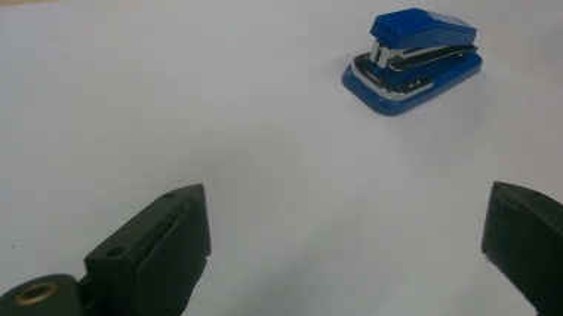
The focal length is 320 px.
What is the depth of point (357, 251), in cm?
16.4
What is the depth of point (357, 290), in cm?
15.1
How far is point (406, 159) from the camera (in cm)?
21.0
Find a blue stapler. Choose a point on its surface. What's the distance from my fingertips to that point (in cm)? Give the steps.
Where the fingertips would meet: at (341, 199), depth ≈ 11.4 cm
Blue stapler: at (421, 58), depth ≈ 24.2 cm
Forward = object depth − fingertip depth = 24.2 − 11.4 = 12.8 cm
Right of the fingertips ≈ 7.1 cm
Down from the fingertips ≈ -9.8 cm
Distance = √(forward² + right² + down²) = √(12.8² + 7.1² + (-9.8)²) = 17.6 cm
